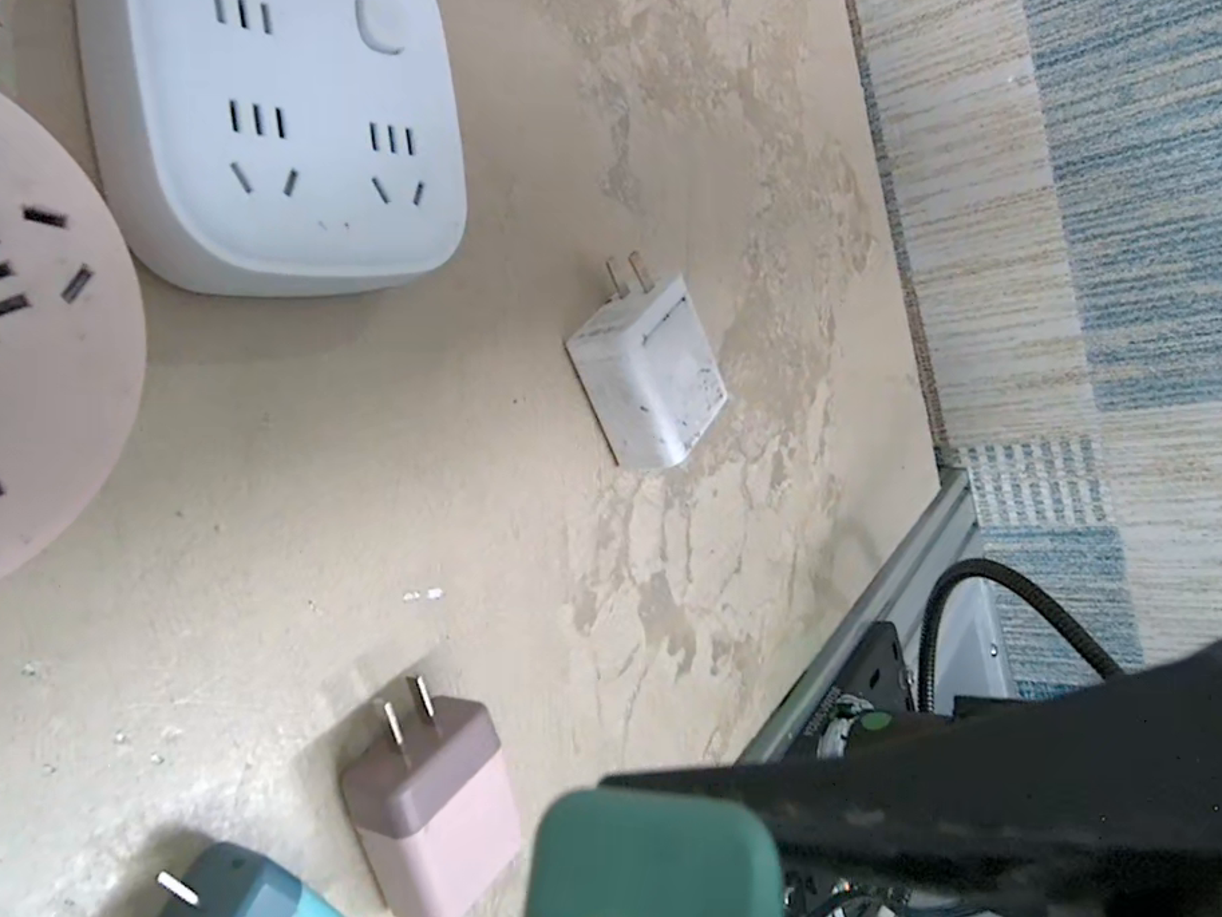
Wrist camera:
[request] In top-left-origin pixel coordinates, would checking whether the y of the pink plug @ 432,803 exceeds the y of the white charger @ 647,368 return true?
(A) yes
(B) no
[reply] (A) yes
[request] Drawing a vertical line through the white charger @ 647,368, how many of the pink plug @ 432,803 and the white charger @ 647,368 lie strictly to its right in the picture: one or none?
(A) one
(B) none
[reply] (B) none
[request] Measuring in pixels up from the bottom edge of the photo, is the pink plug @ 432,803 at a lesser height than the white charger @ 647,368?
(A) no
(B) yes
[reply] (B) yes
